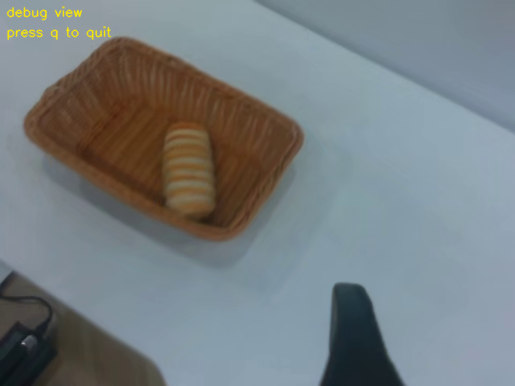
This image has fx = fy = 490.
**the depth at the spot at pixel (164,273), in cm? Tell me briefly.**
Roughly 59.7cm.

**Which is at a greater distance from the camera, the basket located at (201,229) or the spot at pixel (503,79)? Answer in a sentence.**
It's the spot at pixel (503,79).

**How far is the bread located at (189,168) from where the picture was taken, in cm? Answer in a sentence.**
It's roughly 60.7cm from the lens.

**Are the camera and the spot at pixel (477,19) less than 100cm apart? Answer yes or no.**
Yes

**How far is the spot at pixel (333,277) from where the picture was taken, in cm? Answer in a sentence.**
It's 61.6cm away.

